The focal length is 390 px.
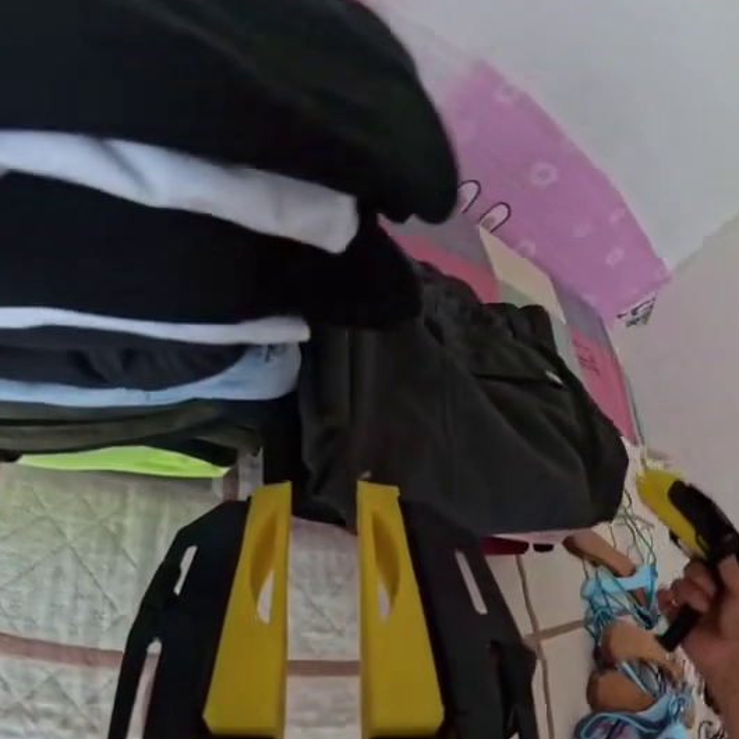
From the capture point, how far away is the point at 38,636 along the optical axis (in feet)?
0.481

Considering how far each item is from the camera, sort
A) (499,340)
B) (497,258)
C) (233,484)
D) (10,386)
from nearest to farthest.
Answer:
(10,386) → (233,484) → (499,340) → (497,258)

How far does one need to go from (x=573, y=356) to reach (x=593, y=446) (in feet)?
2.913

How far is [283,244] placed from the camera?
11.7 cm

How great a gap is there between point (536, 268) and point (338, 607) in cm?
133.7

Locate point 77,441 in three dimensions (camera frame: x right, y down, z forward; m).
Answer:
(-0.163, 0.030, 0.178)

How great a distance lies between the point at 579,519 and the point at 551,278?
1.251 metres

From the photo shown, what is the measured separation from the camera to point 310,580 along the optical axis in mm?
291

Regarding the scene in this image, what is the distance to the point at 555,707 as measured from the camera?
0.352 m

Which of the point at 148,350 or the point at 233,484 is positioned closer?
the point at 148,350

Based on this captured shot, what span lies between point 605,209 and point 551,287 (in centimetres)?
36.4

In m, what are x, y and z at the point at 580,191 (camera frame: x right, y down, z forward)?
(0.703, -0.632, 1.200)

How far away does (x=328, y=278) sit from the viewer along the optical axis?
5.21 inches

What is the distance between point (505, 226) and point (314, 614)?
4.404ft

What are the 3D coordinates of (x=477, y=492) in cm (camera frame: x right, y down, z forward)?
(9.1, 9.6, 30.6)

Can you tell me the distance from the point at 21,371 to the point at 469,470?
0.999 ft

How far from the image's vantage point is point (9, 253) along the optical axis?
0.080m

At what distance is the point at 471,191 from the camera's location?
47.31 inches

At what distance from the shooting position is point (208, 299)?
0.383 feet

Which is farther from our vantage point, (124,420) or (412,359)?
(412,359)

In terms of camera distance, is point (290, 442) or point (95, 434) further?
point (290, 442)

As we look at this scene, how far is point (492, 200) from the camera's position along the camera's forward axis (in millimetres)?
1229

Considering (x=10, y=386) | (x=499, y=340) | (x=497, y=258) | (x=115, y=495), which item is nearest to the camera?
(x=10, y=386)
